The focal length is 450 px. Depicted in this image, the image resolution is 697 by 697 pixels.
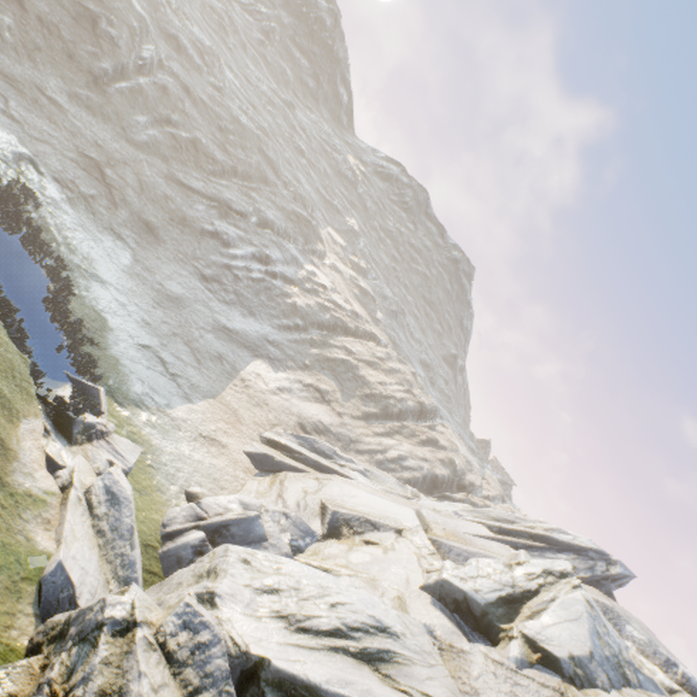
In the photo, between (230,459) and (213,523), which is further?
(230,459)

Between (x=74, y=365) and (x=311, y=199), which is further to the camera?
(x=311, y=199)

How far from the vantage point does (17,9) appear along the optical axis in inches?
996

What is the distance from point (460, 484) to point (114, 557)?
32917mm

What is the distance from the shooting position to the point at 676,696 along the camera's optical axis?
12811mm

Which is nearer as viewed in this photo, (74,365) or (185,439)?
(74,365)

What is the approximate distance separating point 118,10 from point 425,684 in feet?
142

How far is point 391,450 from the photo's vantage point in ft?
104

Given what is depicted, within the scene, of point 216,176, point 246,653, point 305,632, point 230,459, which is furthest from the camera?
point 216,176

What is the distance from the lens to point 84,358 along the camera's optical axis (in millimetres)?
14160

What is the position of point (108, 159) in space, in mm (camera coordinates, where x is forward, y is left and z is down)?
(26341, 13973, -10835)

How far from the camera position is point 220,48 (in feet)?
198

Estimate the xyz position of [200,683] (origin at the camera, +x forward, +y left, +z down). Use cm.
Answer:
(586, 208, 472)

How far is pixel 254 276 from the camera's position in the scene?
33773mm

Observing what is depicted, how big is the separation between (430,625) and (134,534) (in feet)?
26.6

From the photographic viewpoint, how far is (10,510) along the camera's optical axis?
7204 millimetres

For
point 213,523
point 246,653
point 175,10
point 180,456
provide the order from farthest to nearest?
point 175,10 > point 180,456 > point 213,523 > point 246,653

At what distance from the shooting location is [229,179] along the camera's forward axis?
40597mm

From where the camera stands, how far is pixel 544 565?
48.4 feet

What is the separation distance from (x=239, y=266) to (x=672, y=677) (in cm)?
3073

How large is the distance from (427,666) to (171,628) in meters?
6.51

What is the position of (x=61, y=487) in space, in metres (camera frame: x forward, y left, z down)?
(9.33, 6.35, 3.08)

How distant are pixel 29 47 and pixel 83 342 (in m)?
21.1
